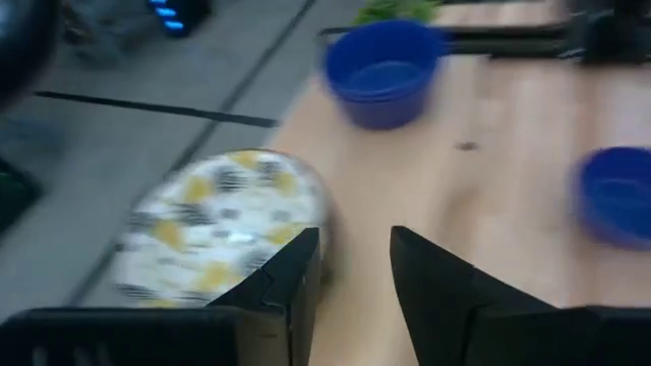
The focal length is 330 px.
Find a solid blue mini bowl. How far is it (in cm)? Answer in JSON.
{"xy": [613, 179], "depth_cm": 38.8}
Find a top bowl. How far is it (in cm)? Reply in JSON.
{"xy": [382, 57], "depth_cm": 36.3}
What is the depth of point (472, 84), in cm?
55.2
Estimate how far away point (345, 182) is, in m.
0.311
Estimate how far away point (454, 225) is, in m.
0.414
